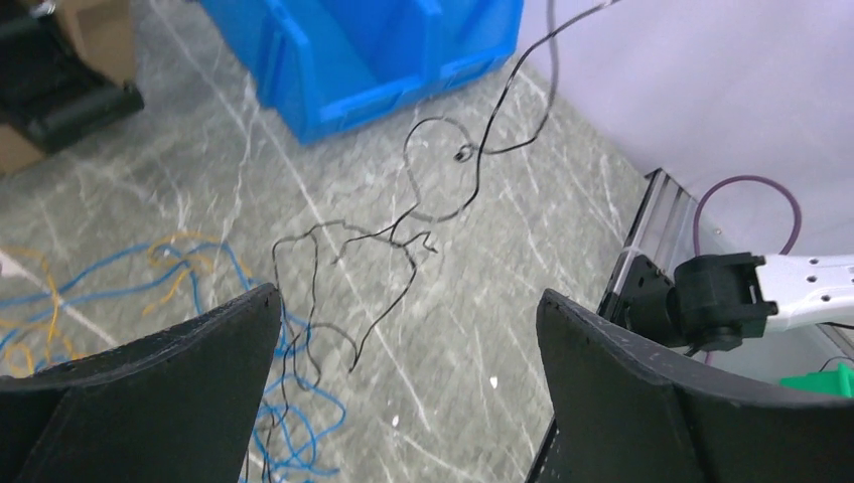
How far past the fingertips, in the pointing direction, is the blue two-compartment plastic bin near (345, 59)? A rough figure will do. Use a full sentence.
In the pointing direction, the distance still to close between the jaws and the blue two-compartment plastic bin is 38 centimeters.
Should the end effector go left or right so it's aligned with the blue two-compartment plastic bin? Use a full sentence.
In this image, the blue two-compartment plastic bin sits on the gripper's left.
